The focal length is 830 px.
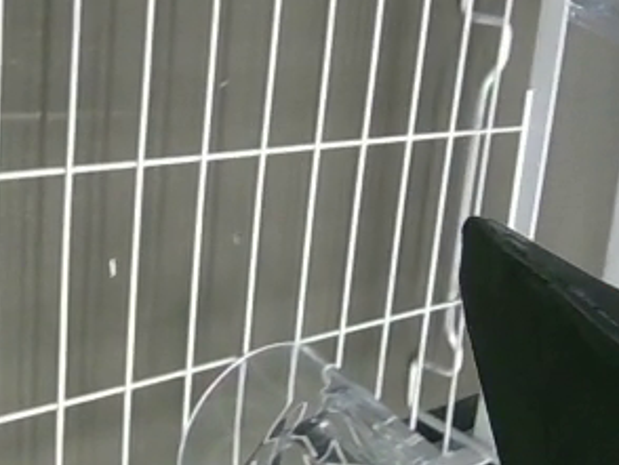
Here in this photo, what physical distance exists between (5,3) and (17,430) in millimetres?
169

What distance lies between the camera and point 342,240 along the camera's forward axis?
0.416 meters

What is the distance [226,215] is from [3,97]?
11.6 cm

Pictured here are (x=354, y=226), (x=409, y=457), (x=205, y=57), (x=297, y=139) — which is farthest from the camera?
(x=354, y=226)

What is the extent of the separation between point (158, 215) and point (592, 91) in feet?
1.006

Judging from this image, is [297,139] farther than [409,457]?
Yes

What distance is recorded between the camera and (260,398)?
1.039 ft

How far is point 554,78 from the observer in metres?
0.400

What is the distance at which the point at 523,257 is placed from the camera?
0.126m

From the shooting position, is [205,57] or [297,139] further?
[297,139]

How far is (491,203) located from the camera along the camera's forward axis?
485 millimetres

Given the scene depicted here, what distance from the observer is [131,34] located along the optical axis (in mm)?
311

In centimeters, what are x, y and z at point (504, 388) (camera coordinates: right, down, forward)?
(2.9, 2.3, 13.3)

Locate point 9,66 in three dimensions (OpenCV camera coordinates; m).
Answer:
(-0.108, -0.060, 0.283)

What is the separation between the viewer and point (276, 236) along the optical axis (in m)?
0.388

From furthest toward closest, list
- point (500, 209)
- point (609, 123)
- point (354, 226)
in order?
1. point (609, 123)
2. point (500, 209)
3. point (354, 226)

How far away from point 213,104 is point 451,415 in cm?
25.4

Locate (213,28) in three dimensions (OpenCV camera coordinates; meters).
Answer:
(-0.040, -0.085, 0.333)

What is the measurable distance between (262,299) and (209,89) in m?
0.107

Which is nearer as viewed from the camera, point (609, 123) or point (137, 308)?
point (137, 308)

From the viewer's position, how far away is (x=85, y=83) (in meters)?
0.304

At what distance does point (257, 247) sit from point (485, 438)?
0.211 meters

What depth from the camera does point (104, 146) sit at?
0.317 m
